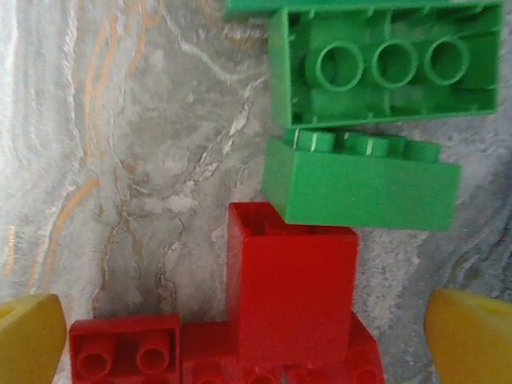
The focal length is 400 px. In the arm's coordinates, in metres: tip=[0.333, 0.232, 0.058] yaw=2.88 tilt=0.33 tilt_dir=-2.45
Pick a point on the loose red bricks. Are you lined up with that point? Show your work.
Loose red bricks: pixel (290, 287)
Where the gripper would land: (237, 289)
Error right in the image ≈ 0.014 m
Error up in the image ≈ -0.001 m
Image right, in the arm's axes = (cos(yaw), sin(yaw)) = (cos(2.88), sin(2.88)) = (-0.966, 0.259)
Image up, in the arm's axes = (-sin(yaw), cos(yaw)) = (-0.259, -0.966)
Move = error right × image right + error up × image up = 0.014 × (-0.966, 0.259) + (-0.001) × (-0.259, -0.966) = (-0.013, 0.005) m
New position = tip + move = (0.333, 0.232) + (-0.013, 0.005) = (0.320, 0.237) m
Distance to move = √((-0.013)² + 0.005²) = 0.014 m
Lined up (within 0.02 m)? 0.014 < 0.02, so yes
